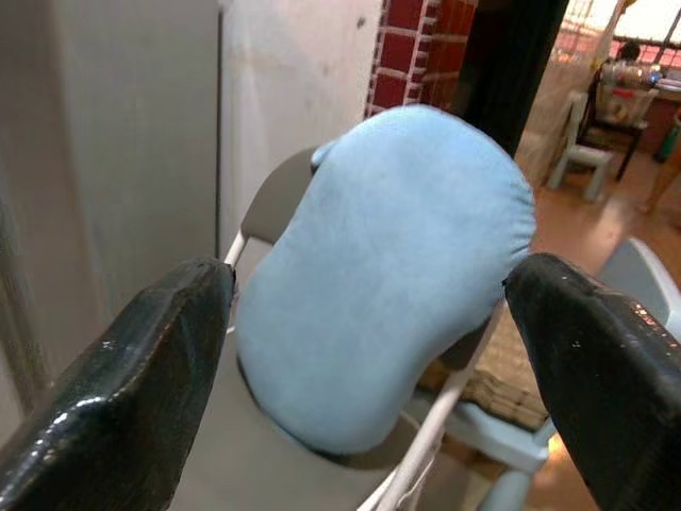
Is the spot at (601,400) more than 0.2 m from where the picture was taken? no
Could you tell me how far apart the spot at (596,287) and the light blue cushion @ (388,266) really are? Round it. 0.42 m
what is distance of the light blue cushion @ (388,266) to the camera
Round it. 0.49 m
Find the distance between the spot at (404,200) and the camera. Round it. 0.50 m
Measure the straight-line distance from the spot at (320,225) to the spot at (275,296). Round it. 0.12 m
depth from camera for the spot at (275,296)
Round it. 0.58 m
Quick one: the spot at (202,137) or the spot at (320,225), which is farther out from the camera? the spot at (202,137)
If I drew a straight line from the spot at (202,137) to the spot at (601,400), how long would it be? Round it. 0.89 m
